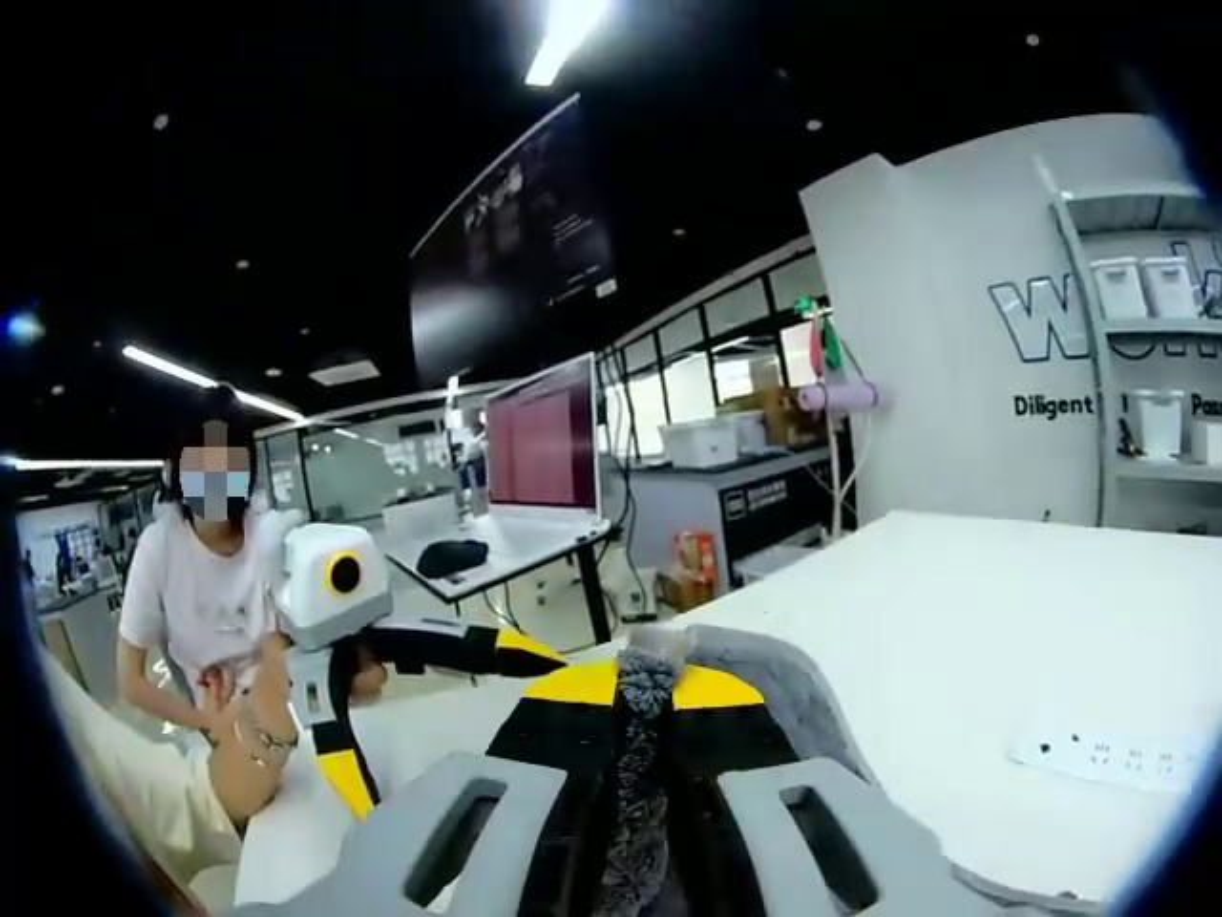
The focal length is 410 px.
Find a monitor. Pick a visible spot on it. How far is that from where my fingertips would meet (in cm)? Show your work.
Where the fingertips would meet: at (667, 642), depth ≈ 12.8 cm
Monitor: at (541, 419), depth ≈ 64.9 cm
Ahead = object depth − fingertip depth = 64.9 − 12.8 = 52.1 cm
Right of the fingertips ≈ -16.4 cm
Down from the fingertips ≈ -15.0 cm
Total distance = √(ahead² + right² + down²) = √(52.1² + (-16.4)² + (-15.0)²) = 56.6 cm
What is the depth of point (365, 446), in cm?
511.1
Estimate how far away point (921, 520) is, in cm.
70.5
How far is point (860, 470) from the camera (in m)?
2.297
